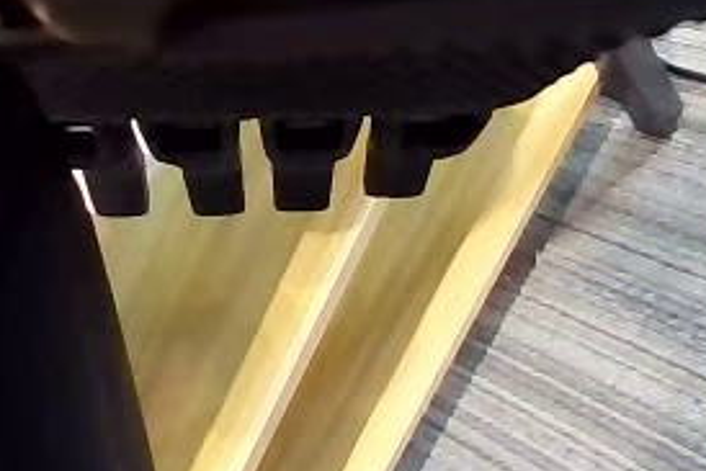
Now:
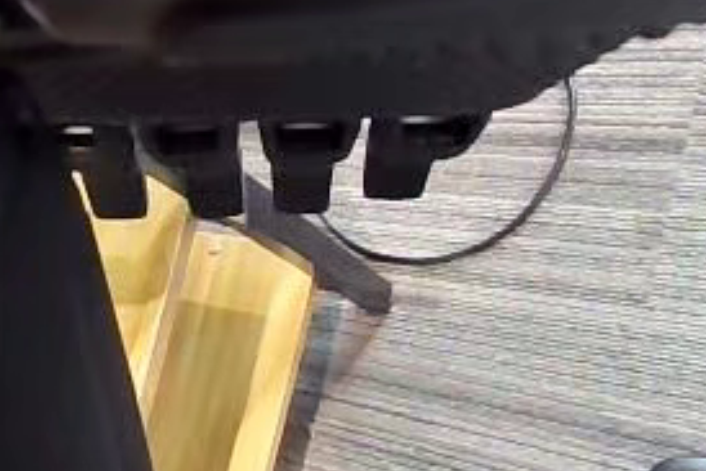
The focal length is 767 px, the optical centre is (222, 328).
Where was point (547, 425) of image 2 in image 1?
out of view
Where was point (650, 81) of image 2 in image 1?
out of view
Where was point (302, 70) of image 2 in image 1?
on the gripper
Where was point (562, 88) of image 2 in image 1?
out of view
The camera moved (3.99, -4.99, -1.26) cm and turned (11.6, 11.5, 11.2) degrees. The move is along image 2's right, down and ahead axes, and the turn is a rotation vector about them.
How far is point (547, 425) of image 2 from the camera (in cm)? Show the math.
Same point in image 1: out of view, so can't triangulate
Estimated depth: about 54.2 cm
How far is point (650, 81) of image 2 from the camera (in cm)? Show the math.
Same point in image 1: out of view, so can't triangulate
Estimated depth: about 54.9 cm
